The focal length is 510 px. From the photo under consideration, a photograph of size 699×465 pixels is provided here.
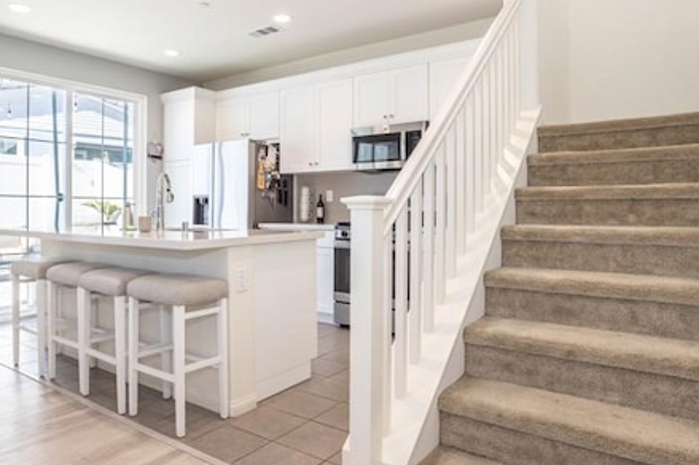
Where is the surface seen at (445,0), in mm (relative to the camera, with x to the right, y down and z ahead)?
(743, -1841, 4098)

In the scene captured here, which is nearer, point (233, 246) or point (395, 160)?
point (233, 246)

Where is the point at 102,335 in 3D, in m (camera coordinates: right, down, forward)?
(-1.52, 0.63, 3.03)

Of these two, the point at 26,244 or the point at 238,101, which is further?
the point at 238,101

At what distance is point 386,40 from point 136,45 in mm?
2469

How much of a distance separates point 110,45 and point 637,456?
5152mm

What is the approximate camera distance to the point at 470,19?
4574mm

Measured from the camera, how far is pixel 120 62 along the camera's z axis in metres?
5.36

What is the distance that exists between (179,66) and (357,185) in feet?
8.15

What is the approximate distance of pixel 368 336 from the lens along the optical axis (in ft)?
5.32

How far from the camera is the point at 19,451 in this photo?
2131 millimetres

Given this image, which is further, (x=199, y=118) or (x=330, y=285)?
(x=199, y=118)

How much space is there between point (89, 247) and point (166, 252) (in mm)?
797

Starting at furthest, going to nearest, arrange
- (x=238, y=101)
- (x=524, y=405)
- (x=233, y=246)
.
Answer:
(x=238, y=101) → (x=233, y=246) → (x=524, y=405)

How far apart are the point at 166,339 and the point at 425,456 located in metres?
1.73

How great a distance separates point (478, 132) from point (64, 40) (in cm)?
423

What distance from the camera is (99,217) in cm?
532

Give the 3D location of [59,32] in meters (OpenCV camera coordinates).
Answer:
(-2.65, -1.83, 4.36)

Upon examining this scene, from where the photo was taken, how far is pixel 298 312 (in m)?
3.03

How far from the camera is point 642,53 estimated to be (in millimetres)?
3788

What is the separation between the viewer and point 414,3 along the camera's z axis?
413 centimetres

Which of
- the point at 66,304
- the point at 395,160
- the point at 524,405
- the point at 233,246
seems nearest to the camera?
the point at 524,405

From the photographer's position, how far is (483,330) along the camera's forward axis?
198cm
